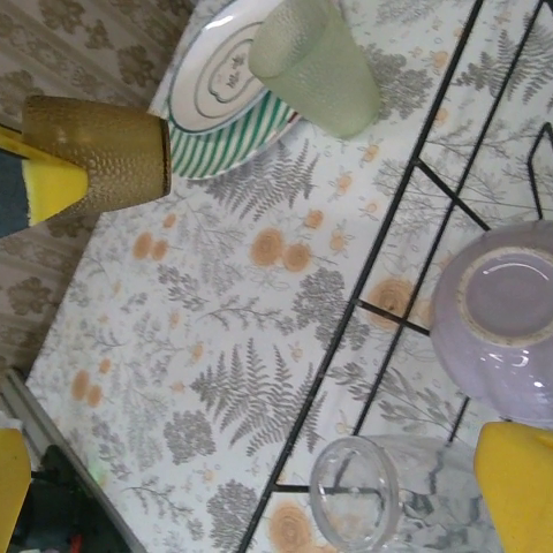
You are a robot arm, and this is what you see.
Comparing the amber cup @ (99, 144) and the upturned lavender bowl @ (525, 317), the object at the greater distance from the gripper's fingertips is the amber cup.
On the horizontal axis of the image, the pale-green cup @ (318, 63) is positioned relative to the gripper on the right.
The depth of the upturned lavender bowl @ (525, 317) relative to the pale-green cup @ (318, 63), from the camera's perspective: closer.
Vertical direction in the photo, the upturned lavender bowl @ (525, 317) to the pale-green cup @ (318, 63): up.
